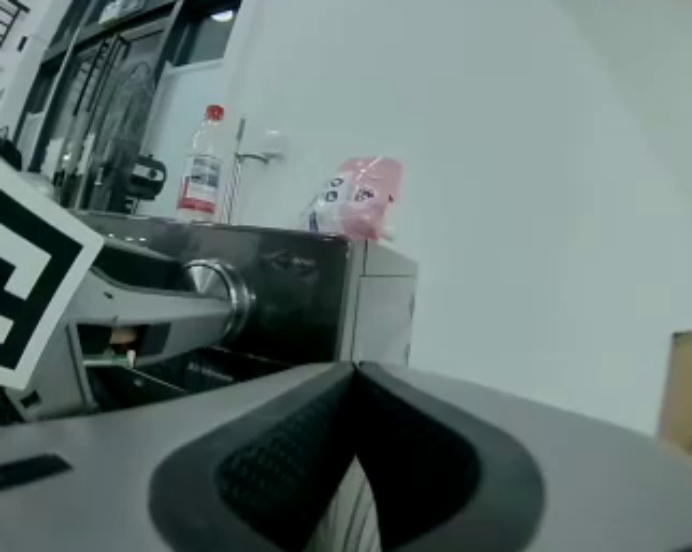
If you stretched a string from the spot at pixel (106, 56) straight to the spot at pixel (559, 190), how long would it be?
~3.212 metres

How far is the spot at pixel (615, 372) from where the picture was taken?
~0.765 metres

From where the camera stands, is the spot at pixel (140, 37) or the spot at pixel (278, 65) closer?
the spot at pixel (278, 65)

